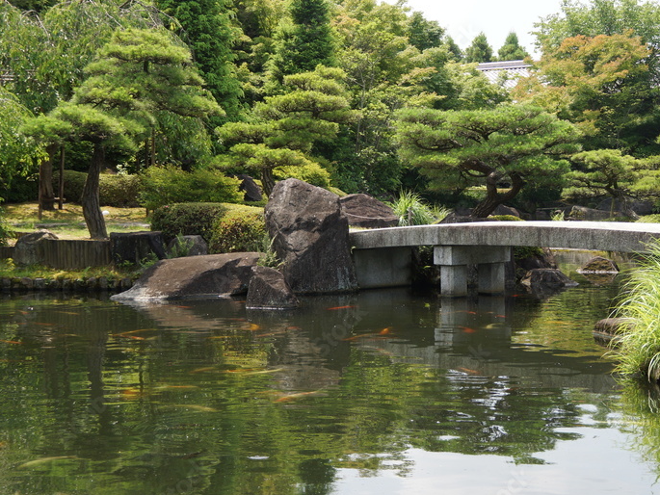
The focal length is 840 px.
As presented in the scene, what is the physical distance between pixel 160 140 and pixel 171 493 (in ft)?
62.8

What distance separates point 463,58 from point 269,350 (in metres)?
40.5

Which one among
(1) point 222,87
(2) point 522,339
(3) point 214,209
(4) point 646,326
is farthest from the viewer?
(1) point 222,87

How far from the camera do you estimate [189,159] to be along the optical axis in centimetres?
2400

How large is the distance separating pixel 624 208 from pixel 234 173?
1270cm

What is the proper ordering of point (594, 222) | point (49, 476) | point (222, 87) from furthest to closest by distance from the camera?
point (222, 87), point (594, 222), point (49, 476)

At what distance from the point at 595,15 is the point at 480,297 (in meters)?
22.2

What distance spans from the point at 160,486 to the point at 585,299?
11467mm

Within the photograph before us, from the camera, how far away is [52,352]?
10595 millimetres

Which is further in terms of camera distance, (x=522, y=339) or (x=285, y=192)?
(x=285, y=192)

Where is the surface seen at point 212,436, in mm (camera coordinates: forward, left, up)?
(6838, 944, -1522)

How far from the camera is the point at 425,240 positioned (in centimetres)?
1615

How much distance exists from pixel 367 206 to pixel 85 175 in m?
9.27

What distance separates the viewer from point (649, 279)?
9.21 meters

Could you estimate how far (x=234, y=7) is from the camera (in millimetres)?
31223

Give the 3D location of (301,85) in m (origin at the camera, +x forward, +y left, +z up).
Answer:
(24.48, 0.84, 4.73)

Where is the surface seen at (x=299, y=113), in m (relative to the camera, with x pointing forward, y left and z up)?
(22.34, 0.82, 3.57)

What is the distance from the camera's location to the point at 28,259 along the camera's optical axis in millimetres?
17515

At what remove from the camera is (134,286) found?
16.1 meters

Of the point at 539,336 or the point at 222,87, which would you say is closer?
the point at 539,336

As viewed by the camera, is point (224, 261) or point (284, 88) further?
point (284, 88)

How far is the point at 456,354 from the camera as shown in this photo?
10369 millimetres

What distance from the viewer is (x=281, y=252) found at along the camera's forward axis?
16.2m
